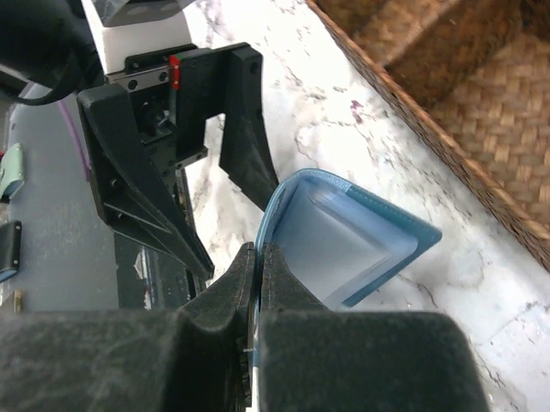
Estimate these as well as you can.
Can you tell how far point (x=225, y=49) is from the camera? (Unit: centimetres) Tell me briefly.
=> Along the camera's viewing axis, point (x=225, y=49) is 21.4 centimetres out.
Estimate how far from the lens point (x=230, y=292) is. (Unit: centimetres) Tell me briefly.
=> The camera sees point (x=230, y=292) at a depth of 9.2 centimetres.
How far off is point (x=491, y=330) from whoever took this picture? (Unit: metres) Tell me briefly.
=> Point (x=491, y=330) lies at roughly 0.202 metres from the camera.
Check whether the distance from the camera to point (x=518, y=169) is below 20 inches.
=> Yep.
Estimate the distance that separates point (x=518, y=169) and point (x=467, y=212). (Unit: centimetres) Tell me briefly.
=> In the real scene, point (x=518, y=169) and point (x=467, y=212) are separated by 4.0 centimetres, point to point.
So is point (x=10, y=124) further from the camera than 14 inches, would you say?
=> Yep.
